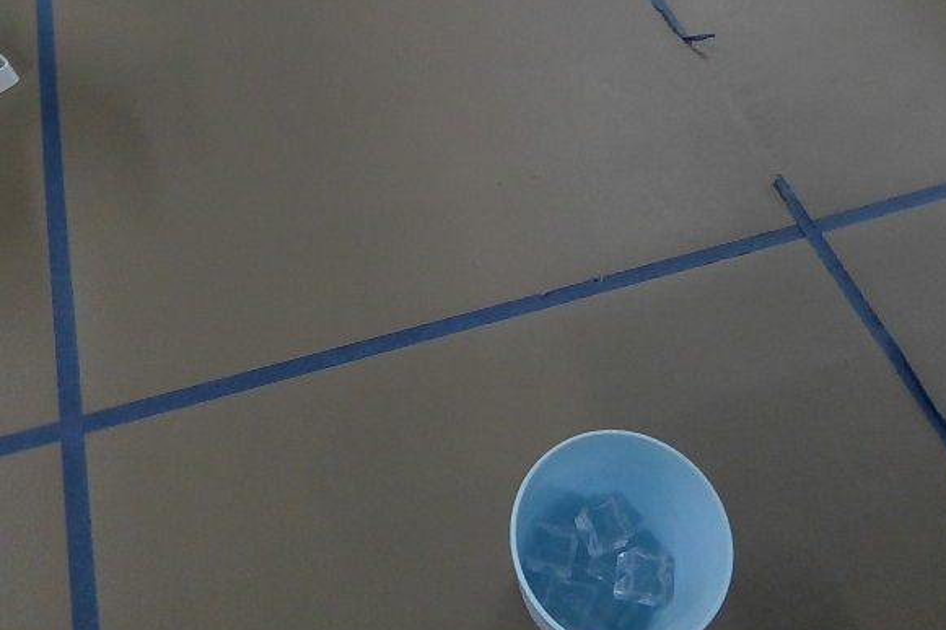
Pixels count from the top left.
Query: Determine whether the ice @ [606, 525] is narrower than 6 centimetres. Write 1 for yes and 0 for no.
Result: 1
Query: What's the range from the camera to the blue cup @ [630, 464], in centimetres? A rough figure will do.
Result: 29
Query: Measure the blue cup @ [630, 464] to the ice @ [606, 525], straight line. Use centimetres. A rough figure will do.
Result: 4
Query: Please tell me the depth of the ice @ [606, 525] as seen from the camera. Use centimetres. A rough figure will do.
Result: 31
